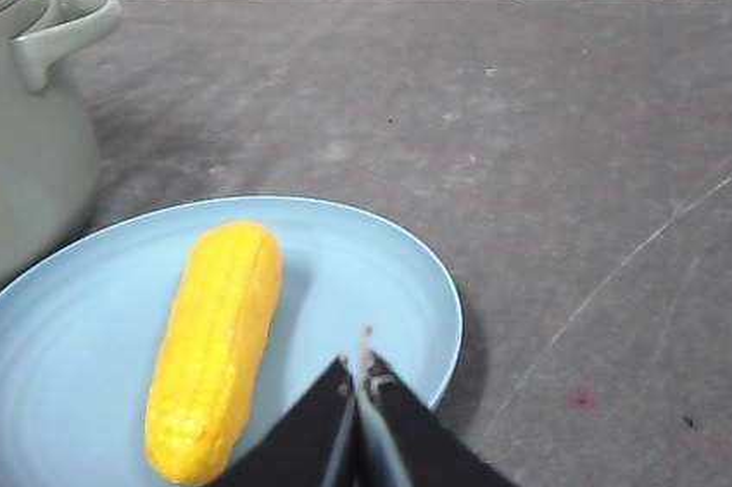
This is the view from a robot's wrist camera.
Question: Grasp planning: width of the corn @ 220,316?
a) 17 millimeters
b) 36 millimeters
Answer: b)

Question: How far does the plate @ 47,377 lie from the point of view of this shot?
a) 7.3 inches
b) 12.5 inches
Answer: b)

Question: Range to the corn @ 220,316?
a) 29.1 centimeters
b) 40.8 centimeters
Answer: a)

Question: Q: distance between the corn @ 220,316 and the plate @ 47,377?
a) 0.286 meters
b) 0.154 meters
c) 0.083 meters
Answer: c)

